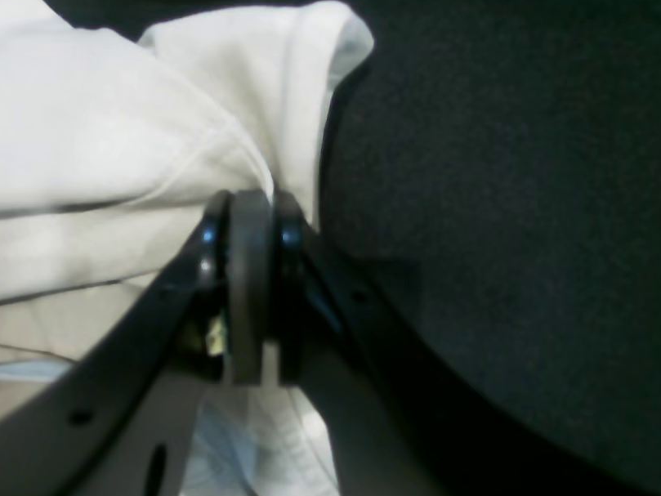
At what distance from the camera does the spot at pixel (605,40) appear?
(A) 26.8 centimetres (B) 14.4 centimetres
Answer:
(B)
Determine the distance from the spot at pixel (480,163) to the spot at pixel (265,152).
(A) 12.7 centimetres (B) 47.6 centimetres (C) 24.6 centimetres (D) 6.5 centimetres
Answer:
(D)
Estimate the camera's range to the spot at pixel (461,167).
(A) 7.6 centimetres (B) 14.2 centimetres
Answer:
(B)
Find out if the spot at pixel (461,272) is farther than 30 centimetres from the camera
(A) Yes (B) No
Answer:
(B)
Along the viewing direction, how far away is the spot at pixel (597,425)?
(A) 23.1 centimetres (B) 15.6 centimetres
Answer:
(B)
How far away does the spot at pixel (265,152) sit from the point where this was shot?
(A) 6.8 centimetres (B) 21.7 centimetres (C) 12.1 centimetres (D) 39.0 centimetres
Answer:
(C)
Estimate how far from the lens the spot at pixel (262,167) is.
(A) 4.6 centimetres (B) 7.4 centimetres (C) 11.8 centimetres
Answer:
(C)
